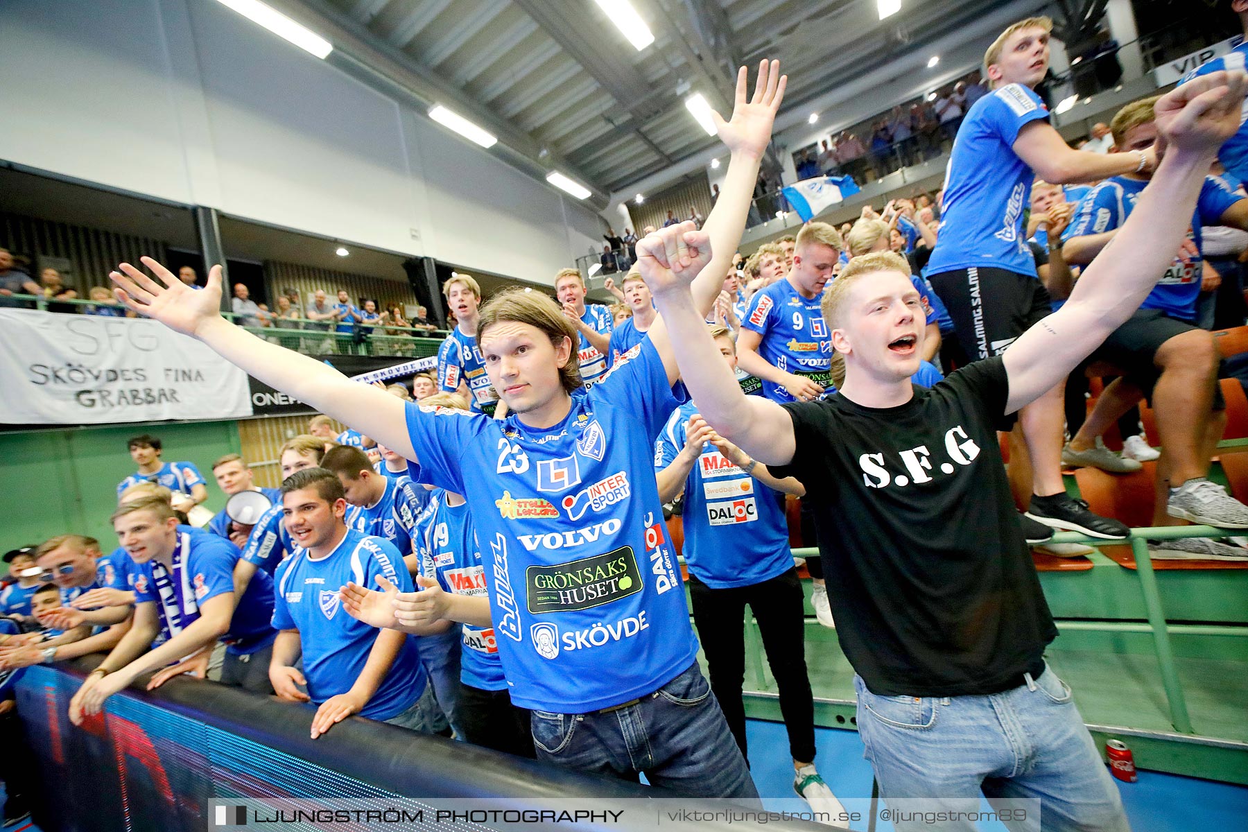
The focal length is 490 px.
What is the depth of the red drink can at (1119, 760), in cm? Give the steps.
Edge pixels: (1115, 738), (1126, 782)
True span ≈ 19.0 cm
Apparent span = √((1126 − 1115)² + (782 − 738)²) = 45 px
Distance = focal length × true span / apparent span = 490 × 19.0 / 45 = 206.9 cm
